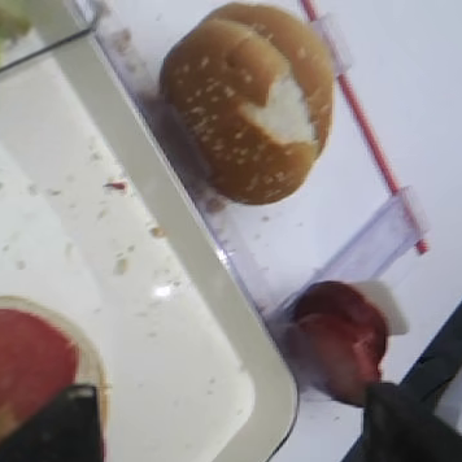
**Question:** vertical gripper-frame offset to the bun seen at <248, 78>, in mm? Answer in JSON. Positive means down.
**Answer:** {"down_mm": -51}

**Question:** Pick whichever of the glossy red tomato slice seen at <0, 362> and the red strip seen at <392, 184> is closer to the fingertips. Answer in JSON.
**Answer:** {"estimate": "glossy red tomato slice"}

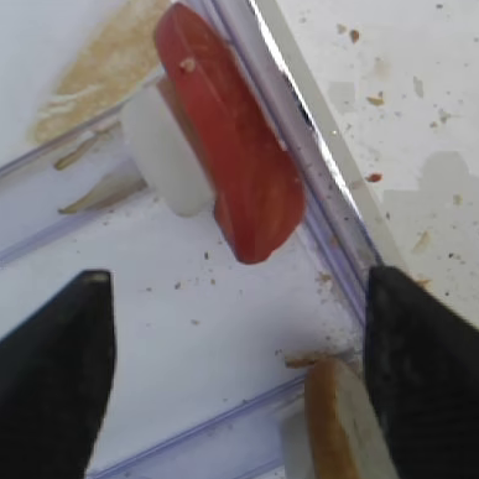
**Question:** vertical gripper-frame offset to the glossy red tomato slice seen at <255, 178>, in mm? Answer in JSON. Count down as positive.
**Answer:** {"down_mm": -3}

